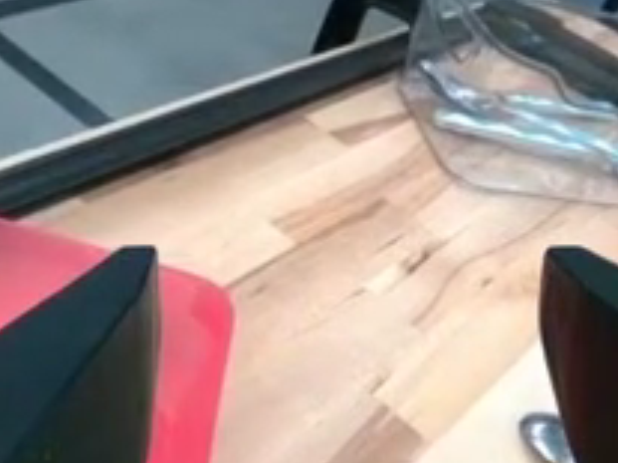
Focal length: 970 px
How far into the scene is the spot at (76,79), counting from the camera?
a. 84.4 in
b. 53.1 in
a
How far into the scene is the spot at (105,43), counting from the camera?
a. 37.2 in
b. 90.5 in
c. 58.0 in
b
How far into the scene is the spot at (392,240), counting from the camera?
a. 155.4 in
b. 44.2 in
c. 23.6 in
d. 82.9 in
c
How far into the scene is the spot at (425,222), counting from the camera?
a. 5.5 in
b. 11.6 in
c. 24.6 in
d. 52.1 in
c
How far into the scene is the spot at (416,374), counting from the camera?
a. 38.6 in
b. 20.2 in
b
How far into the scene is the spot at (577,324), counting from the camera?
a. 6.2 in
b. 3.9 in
b
